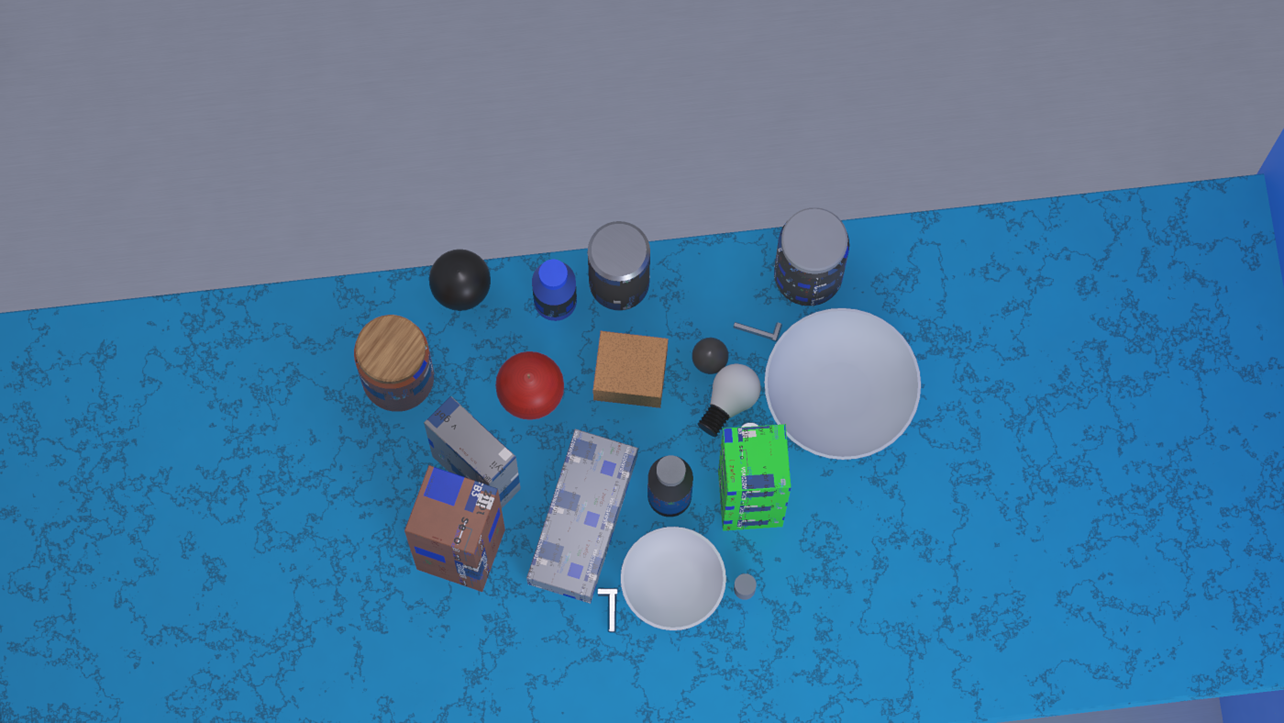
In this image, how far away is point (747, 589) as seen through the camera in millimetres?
3472

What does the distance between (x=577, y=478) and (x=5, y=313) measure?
0.652m

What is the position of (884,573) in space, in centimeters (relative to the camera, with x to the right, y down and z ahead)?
(25.8, 22.6, 350.2)

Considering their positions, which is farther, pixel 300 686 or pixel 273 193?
pixel 273 193

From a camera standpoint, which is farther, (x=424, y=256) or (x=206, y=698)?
(x=424, y=256)

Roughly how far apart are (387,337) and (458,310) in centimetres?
13.0

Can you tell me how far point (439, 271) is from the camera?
3.525 metres

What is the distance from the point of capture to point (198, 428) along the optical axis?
3.541 metres

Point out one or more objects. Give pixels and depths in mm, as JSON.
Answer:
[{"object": "jar", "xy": [393, 362], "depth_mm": 3431}]

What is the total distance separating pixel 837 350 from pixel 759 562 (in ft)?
0.816

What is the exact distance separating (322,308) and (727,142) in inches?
37.80

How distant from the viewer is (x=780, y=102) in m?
4.400

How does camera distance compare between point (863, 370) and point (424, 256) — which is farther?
point (424, 256)

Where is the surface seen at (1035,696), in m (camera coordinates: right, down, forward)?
(0.415, 0.353, 3.469)

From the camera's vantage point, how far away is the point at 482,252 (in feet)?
14.253

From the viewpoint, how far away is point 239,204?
4360mm

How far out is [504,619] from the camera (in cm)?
348.8

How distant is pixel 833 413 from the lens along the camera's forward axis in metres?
3.543
